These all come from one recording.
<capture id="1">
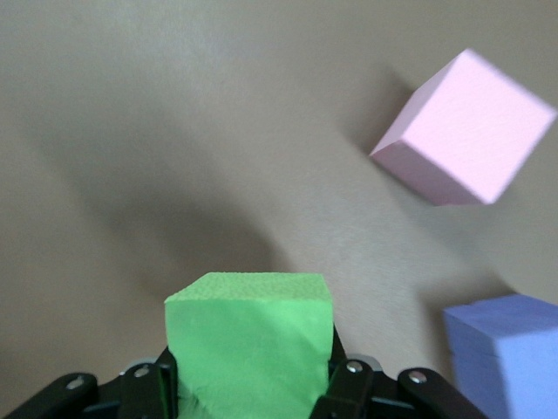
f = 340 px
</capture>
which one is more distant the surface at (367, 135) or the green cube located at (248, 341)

the surface at (367, 135)

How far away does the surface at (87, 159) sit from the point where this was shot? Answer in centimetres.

approx. 23.4 cm

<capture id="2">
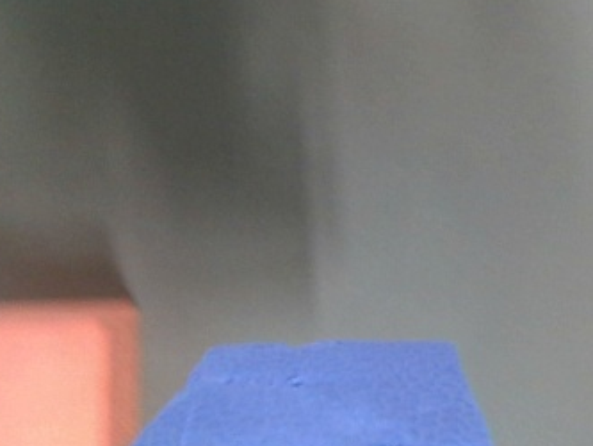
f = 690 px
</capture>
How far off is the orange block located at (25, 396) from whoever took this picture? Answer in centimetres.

approx. 25.8 cm

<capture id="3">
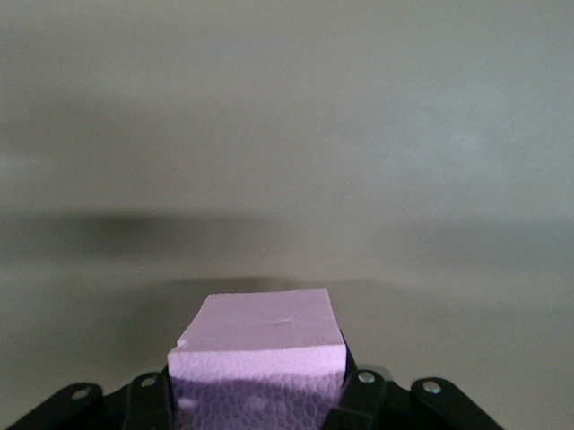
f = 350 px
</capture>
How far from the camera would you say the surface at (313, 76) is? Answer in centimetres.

approx. 22.9 cm

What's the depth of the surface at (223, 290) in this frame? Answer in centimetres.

approx. 24.5 cm

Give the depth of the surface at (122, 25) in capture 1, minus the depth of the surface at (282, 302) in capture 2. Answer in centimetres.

-8.6 cm

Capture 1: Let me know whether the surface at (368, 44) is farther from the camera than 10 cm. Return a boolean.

true

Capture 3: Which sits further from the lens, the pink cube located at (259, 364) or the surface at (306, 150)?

the surface at (306, 150)

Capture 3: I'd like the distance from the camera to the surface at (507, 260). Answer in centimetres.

approx. 23.5 cm

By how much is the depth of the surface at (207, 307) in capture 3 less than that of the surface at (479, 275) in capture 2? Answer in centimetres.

17.2 cm

